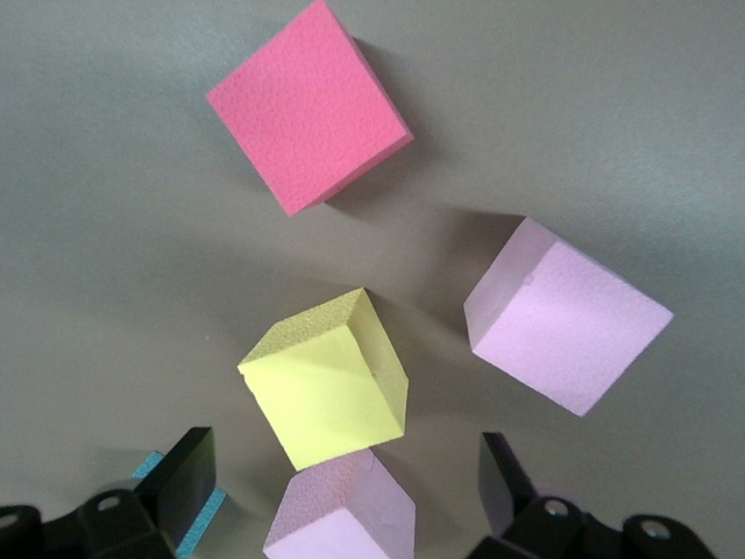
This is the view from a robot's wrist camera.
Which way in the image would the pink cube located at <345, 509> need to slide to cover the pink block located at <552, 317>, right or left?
right

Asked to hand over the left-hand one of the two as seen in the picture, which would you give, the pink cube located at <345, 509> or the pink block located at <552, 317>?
the pink cube

